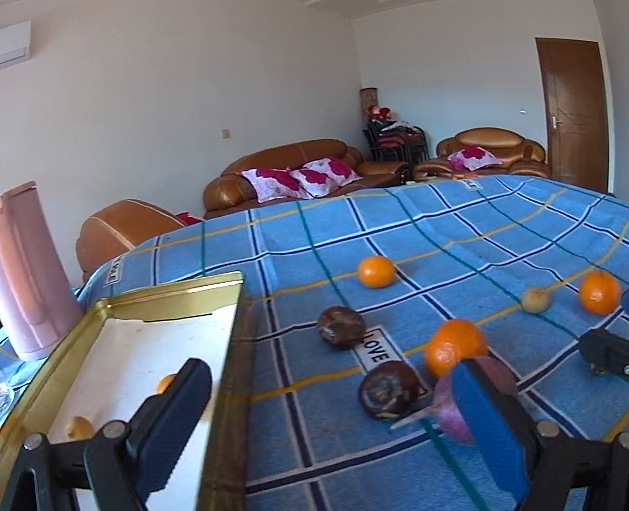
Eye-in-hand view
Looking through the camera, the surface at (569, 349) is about 0.19 metres away.
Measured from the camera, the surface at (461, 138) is 3.43 metres away.
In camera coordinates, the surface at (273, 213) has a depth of 0.49 metres.
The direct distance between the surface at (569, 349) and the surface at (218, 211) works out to 2.64 metres.
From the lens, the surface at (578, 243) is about 0.33 metres away.
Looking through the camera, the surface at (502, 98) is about 3.21 metres away.
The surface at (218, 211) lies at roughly 2.59 metres from the camera.
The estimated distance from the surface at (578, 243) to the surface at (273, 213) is 0.45 metres.
